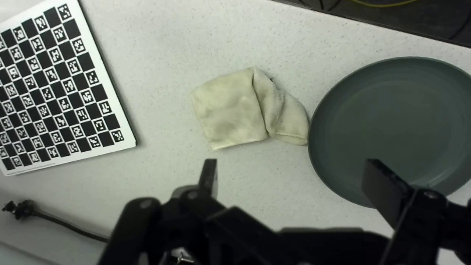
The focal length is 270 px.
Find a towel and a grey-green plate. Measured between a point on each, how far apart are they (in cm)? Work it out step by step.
Towel: at (245, 111), depth ≈ 45.1 cm
Grey-green plate: at (391, 117), depth ≈ 42.8 cm
Offset across the image ≈ 23.0 cm
Depth offset = 45.1 - 42.8 = 2.3 cm
Straight-line distance = √(offset across the image² + depth offset²) = √(23.0² + 2.3²) = 23.1 cm
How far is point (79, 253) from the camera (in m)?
0.663
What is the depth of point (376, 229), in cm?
51.7
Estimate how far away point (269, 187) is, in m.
0.539
